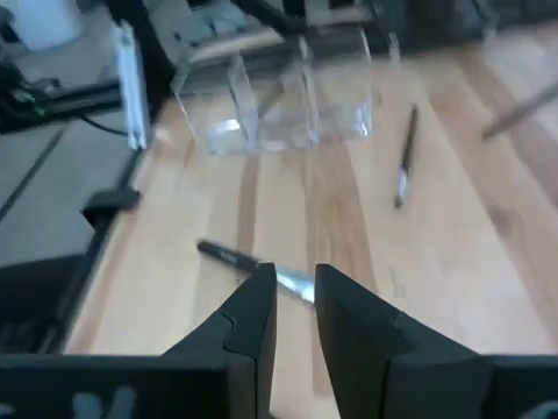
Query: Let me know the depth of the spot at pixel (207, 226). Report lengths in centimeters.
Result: Maybe 33cm.
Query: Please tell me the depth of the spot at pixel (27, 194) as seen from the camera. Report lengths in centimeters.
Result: 198cm.
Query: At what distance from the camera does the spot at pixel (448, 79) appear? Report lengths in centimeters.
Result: The camera is 41cm from the spot at pixel (448, 79).
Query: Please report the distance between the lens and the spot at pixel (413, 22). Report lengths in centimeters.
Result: Around 46cm.
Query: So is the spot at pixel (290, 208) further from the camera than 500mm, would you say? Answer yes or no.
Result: no
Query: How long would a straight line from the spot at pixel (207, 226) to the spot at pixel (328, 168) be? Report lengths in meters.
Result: It comes to 0.12m.
